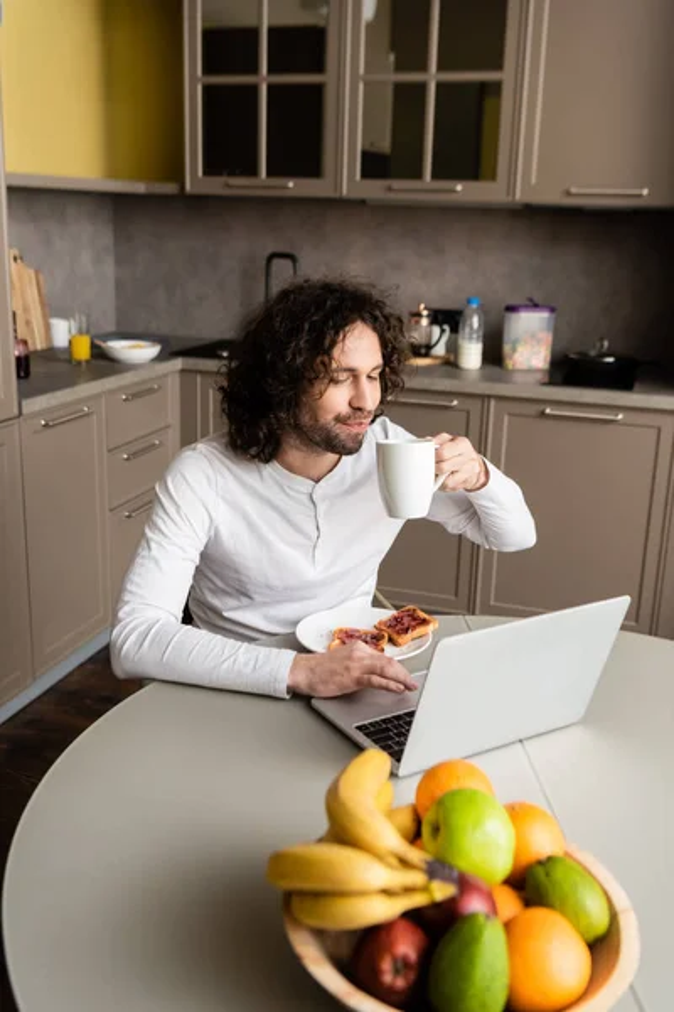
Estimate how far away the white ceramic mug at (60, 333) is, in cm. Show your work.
Endpoints: (60, 317), (60, 349)
True size ≈ 11.3 cm
Apparent size = 349 - 317 = 32 px
Focal length ≈ 980 px
Depth = focal length · true size / apparent size = 980 · 11.3 / 32 = 346.1 cm
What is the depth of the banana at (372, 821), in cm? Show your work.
Endpoints: (372, 748), (419, 869)
True size ≈ 9.6 cm
Apparent size = √((419 - 372)² + (869 - 748)²) = 130 px
Depth = focal length · true size / apparent size = 980 · 9.6 / 130 = 72.4 cm
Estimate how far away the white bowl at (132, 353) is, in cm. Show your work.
Endpoints: (95, 343), (162, 346)
True size ≈ 22.8 cm
Apparent size = √((162 - 95)² + (346 - 343)²) = 67 px
Depth = focal length · true size / apparent size = 980 · 22.8 / 67 = 333.5 cm
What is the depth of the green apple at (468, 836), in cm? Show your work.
Endpoints: (485, 791), (485, 883)
True size ≈ 6.9 cm
Apparent size = 883 - 791 = 92 px
Depth = focal length · true size / apparent size = 980 · 6.9 / 92 = 73.5 cm
